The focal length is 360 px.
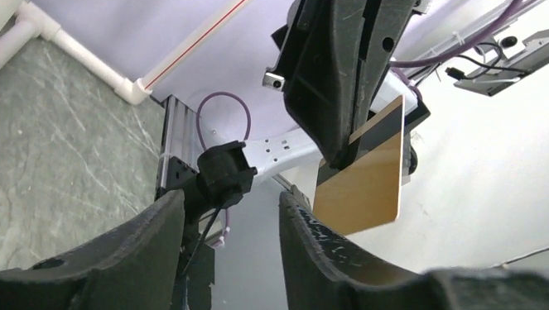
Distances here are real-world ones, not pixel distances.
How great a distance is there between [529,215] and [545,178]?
0.986 ft

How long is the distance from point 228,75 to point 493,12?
1.799 feet

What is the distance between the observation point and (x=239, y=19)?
681 millimetres

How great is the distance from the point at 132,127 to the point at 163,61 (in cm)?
12.7

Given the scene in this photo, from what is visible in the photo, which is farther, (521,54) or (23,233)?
(521,54)

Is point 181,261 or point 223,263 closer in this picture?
point 181,261

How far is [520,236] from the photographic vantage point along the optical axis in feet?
6.20

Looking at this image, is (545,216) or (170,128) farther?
(545,216)

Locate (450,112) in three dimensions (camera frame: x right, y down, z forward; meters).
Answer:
(0.555, -0.134, 1.176)

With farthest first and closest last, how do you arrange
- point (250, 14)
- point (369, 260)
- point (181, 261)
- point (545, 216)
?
point (545, 216), point (250, 14), point (181, 261), point (369, 260)

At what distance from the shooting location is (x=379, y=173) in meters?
0.16

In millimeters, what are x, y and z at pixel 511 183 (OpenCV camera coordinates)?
(952, 114, 1516)

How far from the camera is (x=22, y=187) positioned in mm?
382

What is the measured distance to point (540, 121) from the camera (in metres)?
1.26

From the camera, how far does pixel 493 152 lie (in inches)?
53.21

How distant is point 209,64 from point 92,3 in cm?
24.4

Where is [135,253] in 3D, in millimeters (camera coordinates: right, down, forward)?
(-37, 26, 91)

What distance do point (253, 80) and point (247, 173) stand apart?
1.055ft

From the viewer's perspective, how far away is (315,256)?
3.47 inches

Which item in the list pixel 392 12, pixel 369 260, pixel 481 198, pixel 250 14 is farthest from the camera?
pixel 481 198

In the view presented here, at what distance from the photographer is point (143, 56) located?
70.6cm

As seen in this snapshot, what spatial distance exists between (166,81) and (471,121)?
0.99 metres

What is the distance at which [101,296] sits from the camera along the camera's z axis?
7.1cm
